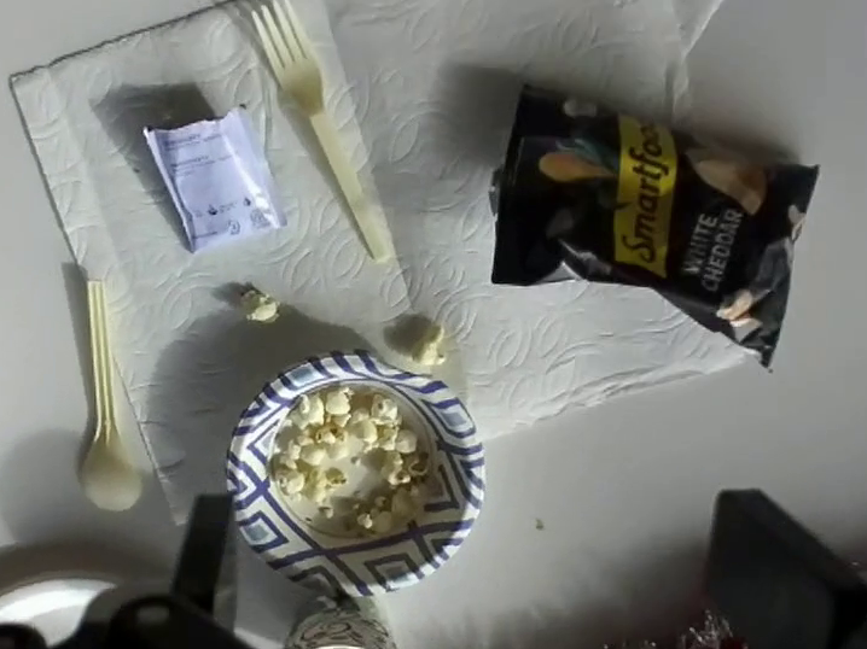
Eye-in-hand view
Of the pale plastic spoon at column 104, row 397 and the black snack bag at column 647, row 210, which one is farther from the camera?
The pale plastic spoon.

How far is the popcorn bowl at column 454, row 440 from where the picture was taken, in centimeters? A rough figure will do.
~51 cm.

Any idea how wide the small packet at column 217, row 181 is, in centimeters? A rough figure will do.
~6 cm.

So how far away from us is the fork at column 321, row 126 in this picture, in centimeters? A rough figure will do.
~50 cm.

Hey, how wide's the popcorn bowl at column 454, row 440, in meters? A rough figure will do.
~0.15 m.

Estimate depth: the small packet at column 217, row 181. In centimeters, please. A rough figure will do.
~50 cm.

